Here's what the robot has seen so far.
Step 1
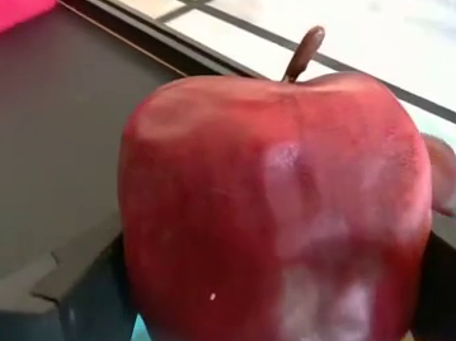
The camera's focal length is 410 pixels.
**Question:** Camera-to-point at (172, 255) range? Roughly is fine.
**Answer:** 3 inches

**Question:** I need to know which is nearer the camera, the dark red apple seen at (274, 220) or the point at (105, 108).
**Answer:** The dark red apple seen at (274, 220)

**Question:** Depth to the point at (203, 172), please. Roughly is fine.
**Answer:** 3 inches

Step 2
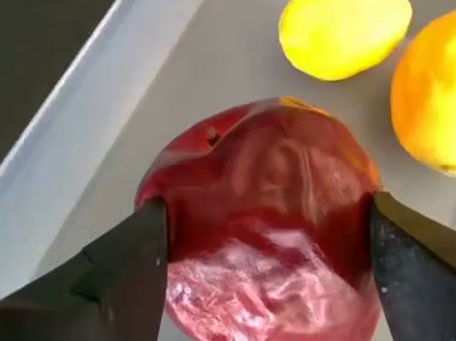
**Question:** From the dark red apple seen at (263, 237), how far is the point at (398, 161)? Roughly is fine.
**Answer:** 6 inches

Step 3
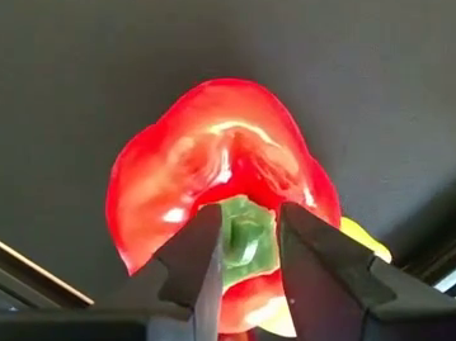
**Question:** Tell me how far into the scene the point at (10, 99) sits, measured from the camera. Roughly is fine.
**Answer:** 8 inches

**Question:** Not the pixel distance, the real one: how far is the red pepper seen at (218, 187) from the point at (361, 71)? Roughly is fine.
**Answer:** 4 inches

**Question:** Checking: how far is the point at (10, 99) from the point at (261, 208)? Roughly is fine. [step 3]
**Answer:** 6 inches

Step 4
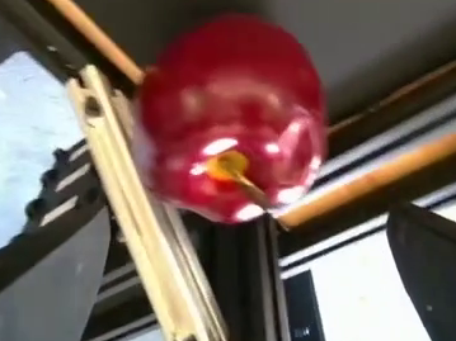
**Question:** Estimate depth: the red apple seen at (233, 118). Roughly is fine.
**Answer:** 5 inches

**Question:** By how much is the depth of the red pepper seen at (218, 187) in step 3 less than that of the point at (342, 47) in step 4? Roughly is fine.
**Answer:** 3 inches

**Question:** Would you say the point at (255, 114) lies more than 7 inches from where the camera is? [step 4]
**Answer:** No

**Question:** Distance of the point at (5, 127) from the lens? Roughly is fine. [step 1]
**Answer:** 11 inches

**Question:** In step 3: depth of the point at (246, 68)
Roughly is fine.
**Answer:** 7 inches

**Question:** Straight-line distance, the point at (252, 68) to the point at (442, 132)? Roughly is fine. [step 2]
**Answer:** 4 inches

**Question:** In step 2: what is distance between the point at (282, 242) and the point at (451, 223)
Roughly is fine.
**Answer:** 6 inches

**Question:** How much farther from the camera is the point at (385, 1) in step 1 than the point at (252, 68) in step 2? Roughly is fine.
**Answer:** 78 inches

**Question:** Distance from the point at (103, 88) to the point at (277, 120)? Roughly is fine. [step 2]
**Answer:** 4 inches

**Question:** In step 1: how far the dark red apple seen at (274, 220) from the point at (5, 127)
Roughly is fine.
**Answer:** 11 inches

